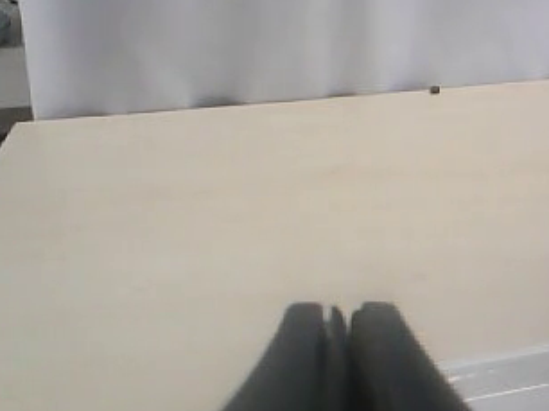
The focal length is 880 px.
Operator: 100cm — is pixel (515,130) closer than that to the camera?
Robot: yes
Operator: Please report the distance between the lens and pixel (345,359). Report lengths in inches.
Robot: 4.0in
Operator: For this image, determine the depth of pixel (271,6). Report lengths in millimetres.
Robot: 650mm
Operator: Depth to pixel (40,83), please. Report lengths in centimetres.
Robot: 69.0cm
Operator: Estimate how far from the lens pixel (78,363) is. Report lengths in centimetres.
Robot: 44.7cm
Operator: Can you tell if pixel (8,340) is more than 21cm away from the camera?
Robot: yes
